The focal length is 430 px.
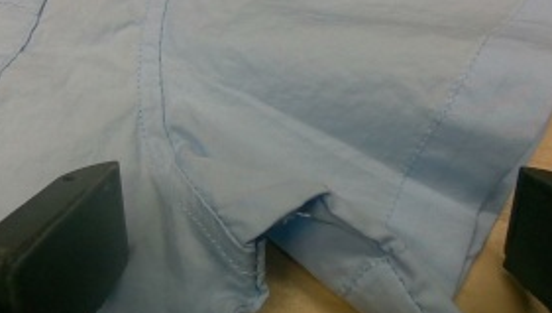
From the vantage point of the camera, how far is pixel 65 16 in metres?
0.13

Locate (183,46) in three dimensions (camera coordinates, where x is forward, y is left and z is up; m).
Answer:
(0.119, 0.026, 0.031)

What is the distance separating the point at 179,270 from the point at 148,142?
0.03 metres

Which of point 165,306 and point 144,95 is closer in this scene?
point 165,306

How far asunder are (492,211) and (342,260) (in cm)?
3.7

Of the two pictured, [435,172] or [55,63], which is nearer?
[435,172]

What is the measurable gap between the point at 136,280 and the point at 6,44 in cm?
8.6

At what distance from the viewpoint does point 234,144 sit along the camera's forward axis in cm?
10.0

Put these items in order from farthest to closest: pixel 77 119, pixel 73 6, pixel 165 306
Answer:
1. pixel 73 6
2. pixel 77 119
3. pixel 165 306

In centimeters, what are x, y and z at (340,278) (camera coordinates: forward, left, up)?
(8.3, -1.3, -2.4)

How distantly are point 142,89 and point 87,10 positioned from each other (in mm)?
42

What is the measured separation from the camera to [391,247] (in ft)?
0.27

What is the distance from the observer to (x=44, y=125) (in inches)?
4.21

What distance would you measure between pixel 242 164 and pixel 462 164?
0.05m

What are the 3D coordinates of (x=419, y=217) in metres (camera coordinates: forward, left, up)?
(0.091, -0.031, -0.013)

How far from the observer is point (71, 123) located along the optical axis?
10.7 cm

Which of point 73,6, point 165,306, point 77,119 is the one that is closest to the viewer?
point 165,306

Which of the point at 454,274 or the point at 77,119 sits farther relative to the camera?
the point at 77,119

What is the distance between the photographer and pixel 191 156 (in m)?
0.10

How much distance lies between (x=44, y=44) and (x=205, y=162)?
0.223 feet

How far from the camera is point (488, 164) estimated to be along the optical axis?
0.09 metres

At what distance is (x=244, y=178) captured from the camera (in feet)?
0.31

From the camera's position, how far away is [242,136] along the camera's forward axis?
10.1 centimetres
